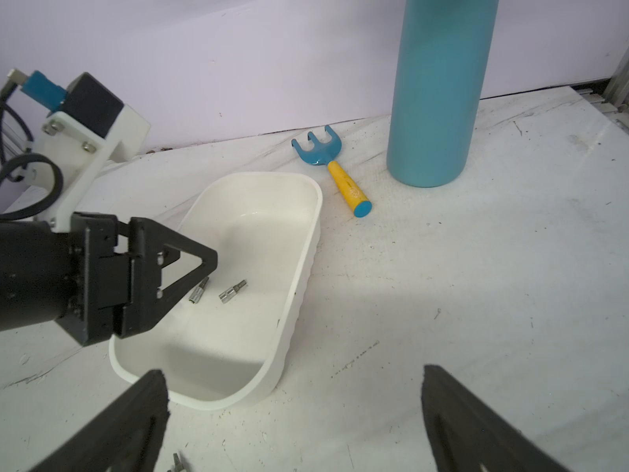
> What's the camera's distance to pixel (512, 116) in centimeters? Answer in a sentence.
From the lens, pixel (512, 116) is about 43.1 cm away.
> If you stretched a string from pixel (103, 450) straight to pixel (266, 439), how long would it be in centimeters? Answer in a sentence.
Going straight from pixel (103, 450) to pixel (266, 439) covers 19.4 cm.
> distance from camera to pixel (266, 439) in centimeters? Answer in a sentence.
The camera is separated from pixel (266, 439) by 22.1 cm.
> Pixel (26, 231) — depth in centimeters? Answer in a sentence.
Relative to the camera, pixel (26, 231) sits at a depth of 13.2 cm.
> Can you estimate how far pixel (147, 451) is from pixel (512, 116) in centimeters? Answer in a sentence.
The 3D distance between pixel (512, 116) and pixel (147, 451) comes to 55.1 cm.
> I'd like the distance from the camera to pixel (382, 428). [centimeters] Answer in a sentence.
In camera coordinates, pixel (382, 428) has a depth of 21.8 cm.
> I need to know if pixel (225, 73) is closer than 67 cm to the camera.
yes
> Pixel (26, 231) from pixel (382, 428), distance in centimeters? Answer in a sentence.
Measured in 3D, the distance from pixel (26, 231) to pixel (382, 428) is 27.0 cm.
